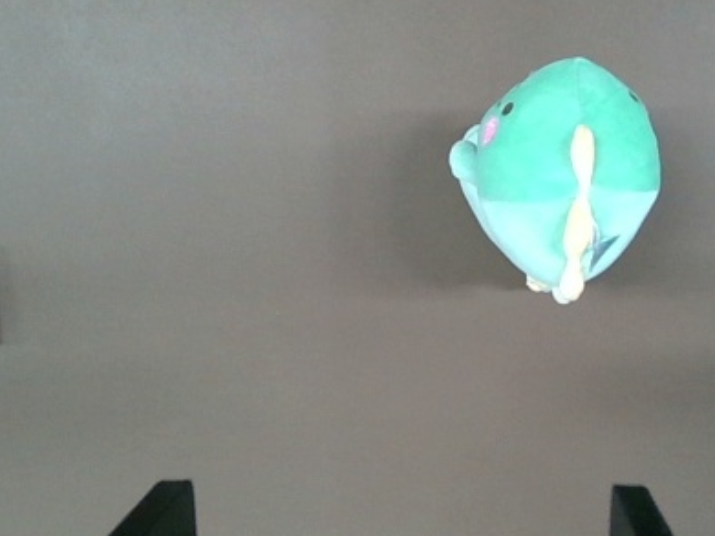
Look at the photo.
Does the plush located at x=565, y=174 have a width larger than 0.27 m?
No
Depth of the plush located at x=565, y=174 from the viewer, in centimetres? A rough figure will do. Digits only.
36
